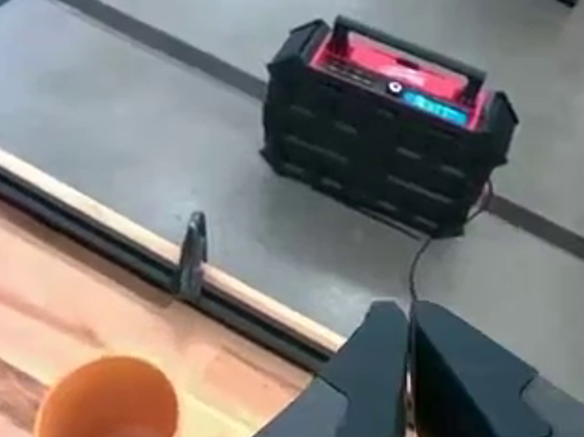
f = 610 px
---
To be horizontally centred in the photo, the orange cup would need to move right.
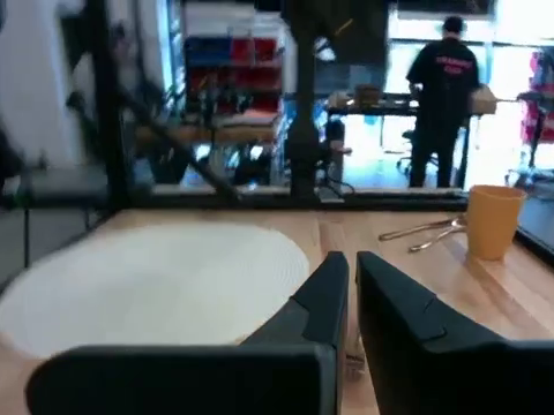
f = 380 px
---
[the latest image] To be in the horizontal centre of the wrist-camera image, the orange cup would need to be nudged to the left.
